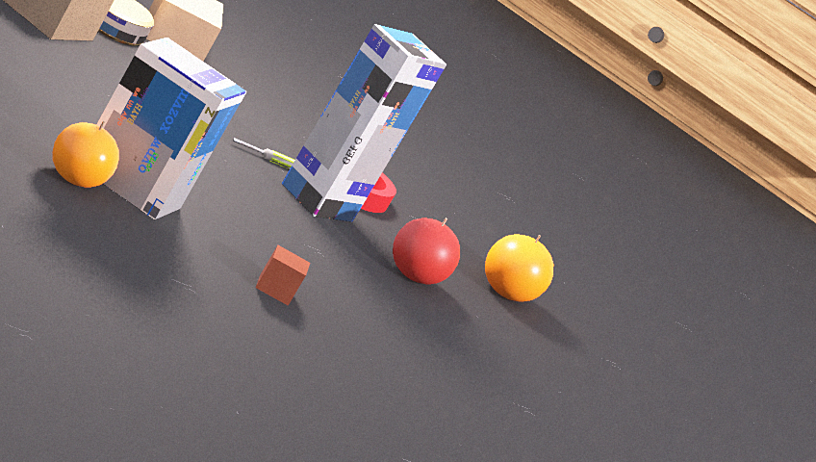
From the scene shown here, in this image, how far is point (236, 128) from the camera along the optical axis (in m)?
2.779

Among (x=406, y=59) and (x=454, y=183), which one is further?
(x=454, y=183)

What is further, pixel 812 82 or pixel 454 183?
pixel 812 82

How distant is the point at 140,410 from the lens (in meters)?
2.012

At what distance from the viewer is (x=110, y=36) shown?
281.7 centimetres

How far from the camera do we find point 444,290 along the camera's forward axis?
267.4 cm

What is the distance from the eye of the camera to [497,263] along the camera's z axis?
272.9 centimetres

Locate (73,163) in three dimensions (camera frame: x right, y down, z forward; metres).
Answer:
(-0.342, -0.069, 2.335)

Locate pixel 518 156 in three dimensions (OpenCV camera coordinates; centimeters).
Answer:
(16.0, -10.8, 331.2)

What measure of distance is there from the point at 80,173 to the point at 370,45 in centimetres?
43.7

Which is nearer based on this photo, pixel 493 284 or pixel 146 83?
pixel 146 83

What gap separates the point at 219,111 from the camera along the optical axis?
2367 mm

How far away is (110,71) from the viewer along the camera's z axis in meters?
2.718

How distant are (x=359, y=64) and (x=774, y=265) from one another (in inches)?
44.22

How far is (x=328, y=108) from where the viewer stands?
265.8 centimetres

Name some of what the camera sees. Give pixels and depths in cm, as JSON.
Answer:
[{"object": "cube", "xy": [283, 275], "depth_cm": 237.9}, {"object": "can", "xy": [127, 22], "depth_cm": 281.2}]

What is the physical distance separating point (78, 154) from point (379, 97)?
0.417 m

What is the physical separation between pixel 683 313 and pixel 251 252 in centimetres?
82.7
